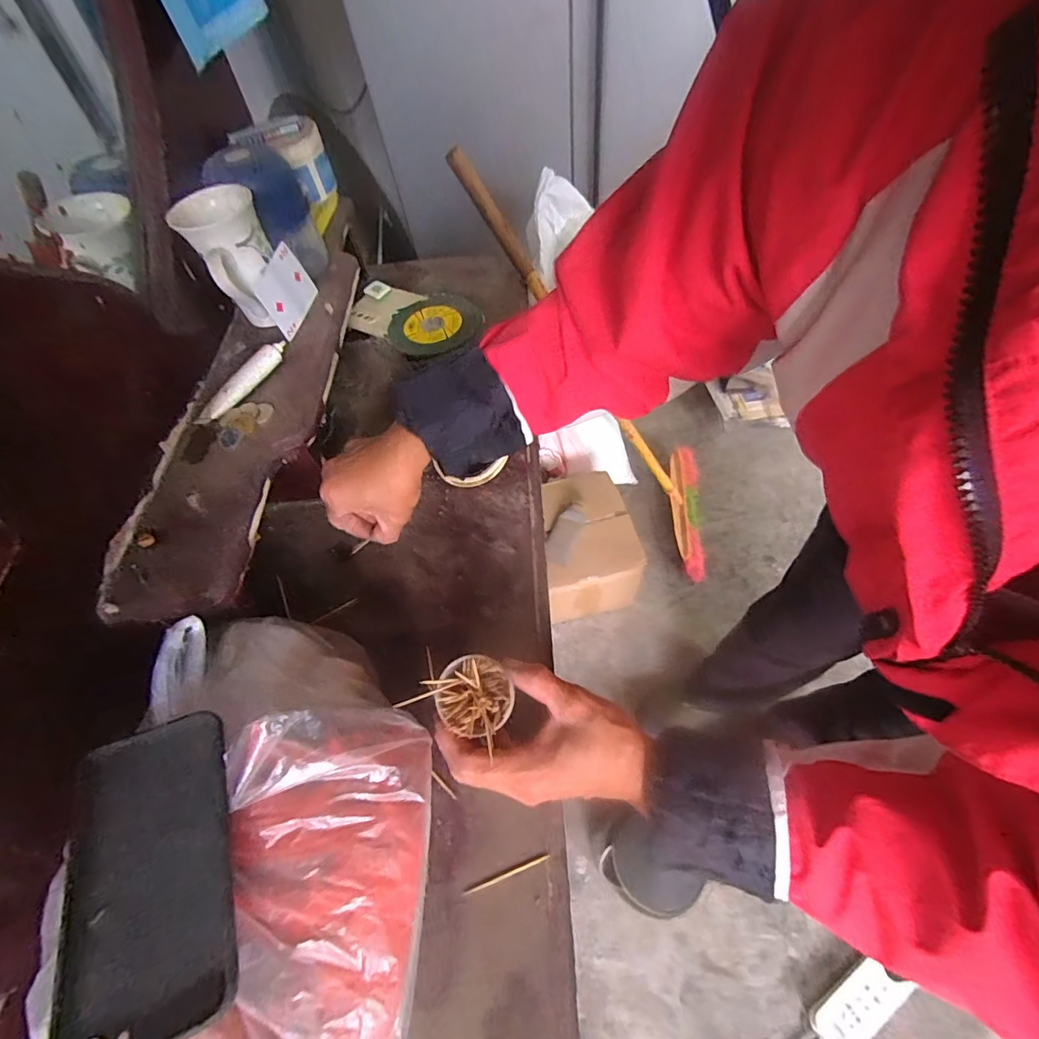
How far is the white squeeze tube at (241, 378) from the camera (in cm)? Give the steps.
Endpoints: (201, 424), (284, 342)
Physical size ~ 10.8 cm
Apparent size = sqrt((284 - 201)**2 + (424 - 342)**2) = 117 px
Focal length ~ 470 px
Depth = focal length * physical size / apparent size = 470 * 10.8 / 117 = 43.4 cm
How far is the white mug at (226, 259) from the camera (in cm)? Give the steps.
Endpoints: (176, 203), (274, 327)
Physical size ~ 15.5 cm
Apparent size = sqrt((274 - 176)**2 + (327 - 203)**2) = 158 px
Depth = focal length * physical size / apparent size = 470 * 15.5 / 158 = 46.1 cm
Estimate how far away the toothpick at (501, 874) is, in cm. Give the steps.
Endpoints: (461, 894), (550, 855)
Physical size ~ 6.6 cm
Apparent size = sqrt((550 - 461)**2 + (894 - 855)**2) = 97 px
Depth = focal length * physical size / apparent size = 470 * 6.6 / 97 = 32.0 cm
